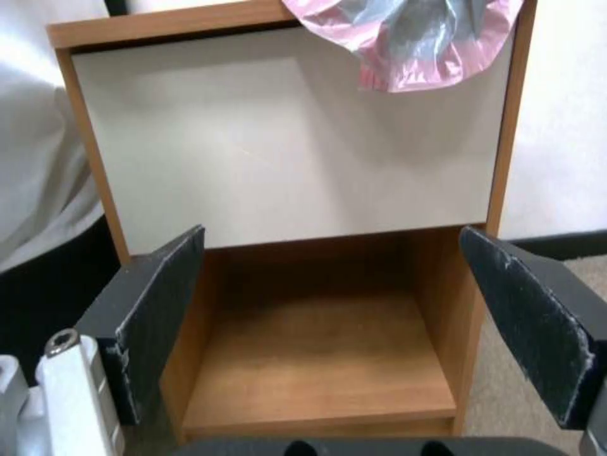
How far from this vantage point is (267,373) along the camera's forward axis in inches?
18.33

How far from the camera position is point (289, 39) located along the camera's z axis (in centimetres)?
24.3

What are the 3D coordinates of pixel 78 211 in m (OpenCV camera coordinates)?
(-0.245, -0.012, 0.329)

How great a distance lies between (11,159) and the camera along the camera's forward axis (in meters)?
0.26

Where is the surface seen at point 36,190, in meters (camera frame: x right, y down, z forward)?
(-0.250, -0.025, 0.283)

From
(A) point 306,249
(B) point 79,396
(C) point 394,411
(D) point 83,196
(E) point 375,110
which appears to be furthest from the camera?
(A) point 306,249

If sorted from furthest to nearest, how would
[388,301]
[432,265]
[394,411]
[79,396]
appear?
1. [388,301]
2. [432,265]
3. [394,411]
4. [79,396]

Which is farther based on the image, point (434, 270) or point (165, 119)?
point (434, 270)

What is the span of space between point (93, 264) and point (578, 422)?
1.385 feet

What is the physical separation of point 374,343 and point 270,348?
0.17m

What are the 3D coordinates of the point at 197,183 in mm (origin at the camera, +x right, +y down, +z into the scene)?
(-100, -30, 288)

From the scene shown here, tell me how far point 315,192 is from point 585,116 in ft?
2.09

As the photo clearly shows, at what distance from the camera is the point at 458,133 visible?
10.64 inches

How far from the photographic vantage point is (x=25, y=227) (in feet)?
0.88

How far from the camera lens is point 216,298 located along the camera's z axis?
0.57m

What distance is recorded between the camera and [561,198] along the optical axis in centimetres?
65.8

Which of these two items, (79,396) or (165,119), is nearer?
(79,396)

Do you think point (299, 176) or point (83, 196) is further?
point (83, 196)

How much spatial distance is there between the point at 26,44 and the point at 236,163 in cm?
22.2

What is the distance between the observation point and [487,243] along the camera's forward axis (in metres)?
0.11

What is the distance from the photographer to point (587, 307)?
2.98 inches

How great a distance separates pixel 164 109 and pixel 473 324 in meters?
0.37

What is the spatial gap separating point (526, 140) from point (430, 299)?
357 mm
